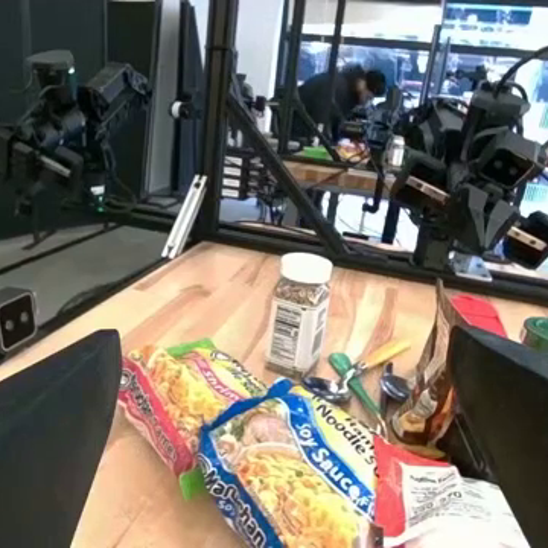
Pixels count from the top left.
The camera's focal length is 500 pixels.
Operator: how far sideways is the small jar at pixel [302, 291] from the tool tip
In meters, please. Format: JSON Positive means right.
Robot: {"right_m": 0.032}
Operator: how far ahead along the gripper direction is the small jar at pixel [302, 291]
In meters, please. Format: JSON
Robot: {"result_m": 0.294}
